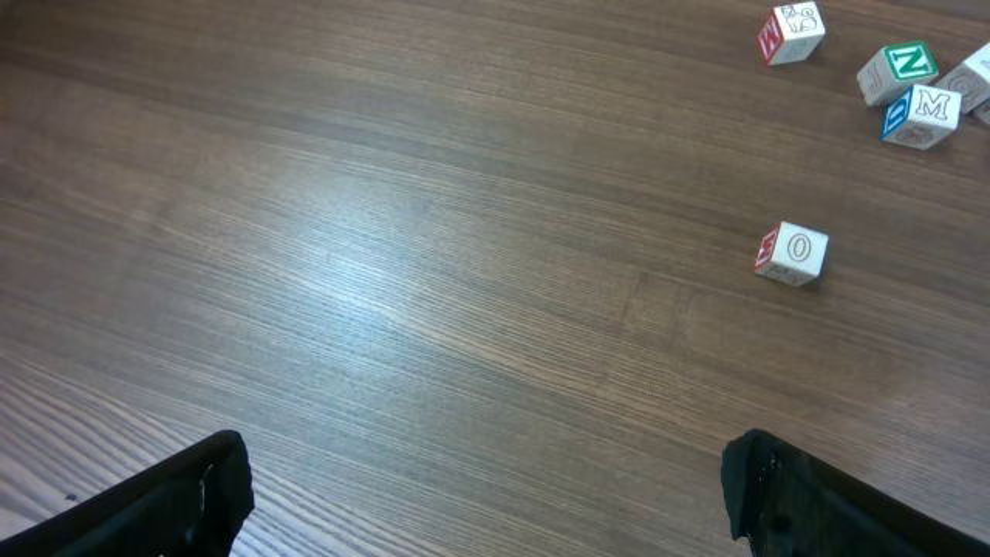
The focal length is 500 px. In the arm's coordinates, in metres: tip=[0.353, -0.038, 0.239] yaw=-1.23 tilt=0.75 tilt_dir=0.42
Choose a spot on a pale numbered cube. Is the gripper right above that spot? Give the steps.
Pale numbered cube: pixel (922, 113)
Where the gripper would land: (522, 440)
Error right in the image: about 0.288 m
Error up in the image: about 0.222 m
Image right, in the arm's axes = (cos(yaw), sin(yaw)) = (cos(-1.23), sin(-1.23)) = (0.334, -0.942)
Image up, in the arm's axes = (-sin(yaw), cos(yaw)) = (0.942, 0.334)
Move = error right * image right + error up * image up = 0.288 * (0.334, -0.942) + 0.222 * (0.942, 0.334) = (0.305, -0.197) m
New position = tip + move = (0.353, -0.038) + (0.305, -0.197) = (0.658, -0.235) m
Distance to move = sqrt(0.305^2 + (-0.197)^2) = 0.363 m
Lined up (within 0.02 m)? 0.363 >= 0.02, so no
